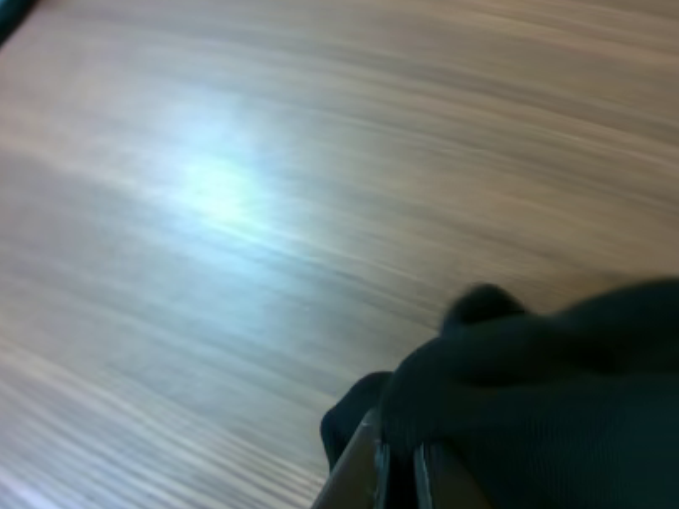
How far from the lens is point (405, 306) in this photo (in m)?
0.360

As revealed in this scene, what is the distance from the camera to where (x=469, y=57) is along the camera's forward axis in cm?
38.8

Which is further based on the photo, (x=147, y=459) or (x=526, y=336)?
(x=147, y=459)

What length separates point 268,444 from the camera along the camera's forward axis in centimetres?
36.6

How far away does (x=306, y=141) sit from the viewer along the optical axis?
410 mm

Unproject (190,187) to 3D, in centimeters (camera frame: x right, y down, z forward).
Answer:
(-11.0, -5.1, 42.9)

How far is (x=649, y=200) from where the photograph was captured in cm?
32.9

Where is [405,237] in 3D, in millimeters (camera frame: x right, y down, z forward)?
(46, -12, 371)

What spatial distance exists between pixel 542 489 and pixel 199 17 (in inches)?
17.11

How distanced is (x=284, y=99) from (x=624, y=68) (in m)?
0.250

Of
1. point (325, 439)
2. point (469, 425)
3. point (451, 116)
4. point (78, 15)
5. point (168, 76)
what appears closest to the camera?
point (469, 425)

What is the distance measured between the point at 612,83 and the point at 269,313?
0.287m

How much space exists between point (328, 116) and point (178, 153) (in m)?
0.121

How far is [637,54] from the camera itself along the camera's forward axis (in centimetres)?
35.3

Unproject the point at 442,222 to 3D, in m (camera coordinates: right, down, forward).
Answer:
(0.071, -0.022, 0.366)

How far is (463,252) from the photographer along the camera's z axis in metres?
0.357

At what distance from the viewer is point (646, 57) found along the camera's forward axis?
350 mm

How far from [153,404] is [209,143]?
193mm

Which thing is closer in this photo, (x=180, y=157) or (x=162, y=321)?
(x=162, y=321)

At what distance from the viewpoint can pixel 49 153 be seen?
0.475m

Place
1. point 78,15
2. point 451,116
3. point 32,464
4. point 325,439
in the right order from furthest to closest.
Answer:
point 78,15 → point 32,464 → point 451,116 → point 325,439

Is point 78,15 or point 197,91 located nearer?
point 197,91

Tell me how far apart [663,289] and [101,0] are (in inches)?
20.07
